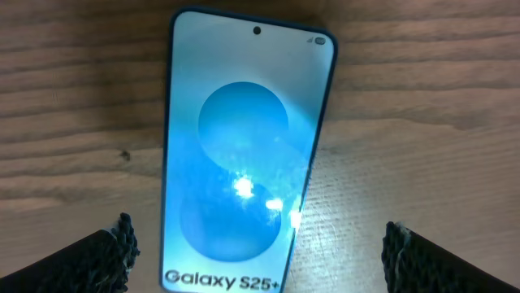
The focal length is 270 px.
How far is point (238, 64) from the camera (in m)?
0.118
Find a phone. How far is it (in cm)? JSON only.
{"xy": [252, 64], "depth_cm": 11.8}
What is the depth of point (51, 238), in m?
0.148
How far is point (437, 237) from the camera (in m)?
0.168
